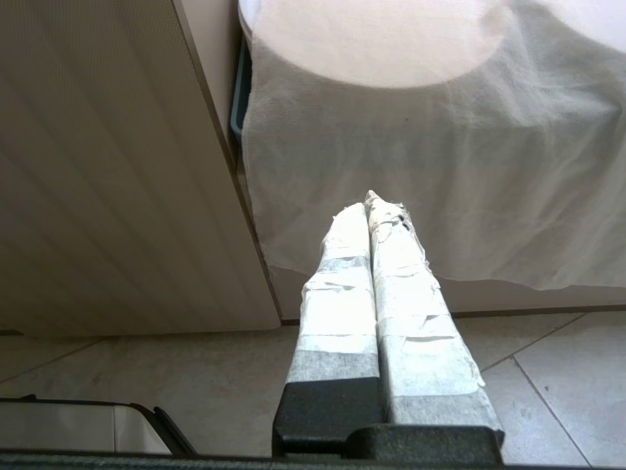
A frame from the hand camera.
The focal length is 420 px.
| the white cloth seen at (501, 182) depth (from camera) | 0.381 m |
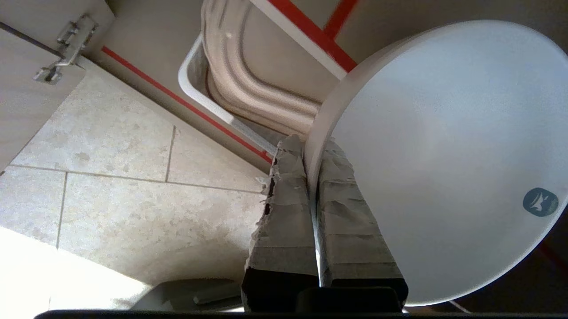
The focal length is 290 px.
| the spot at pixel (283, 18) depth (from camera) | 0.175 m |
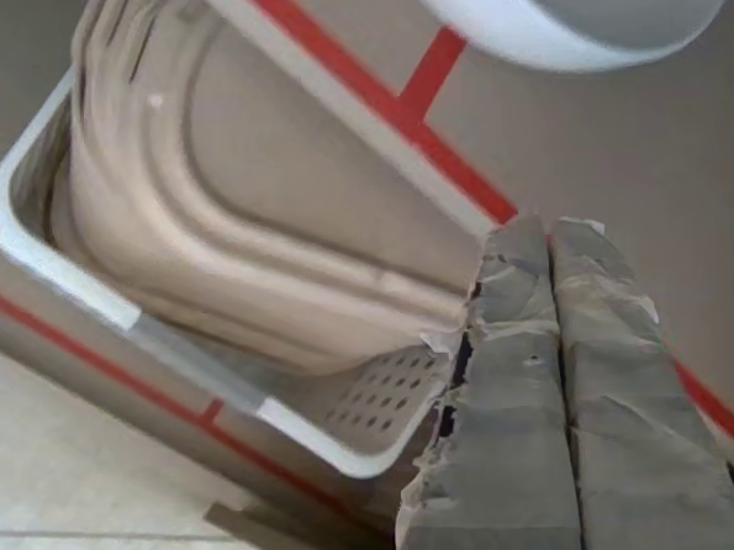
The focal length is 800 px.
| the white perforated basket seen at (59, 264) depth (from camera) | 0.399 m |
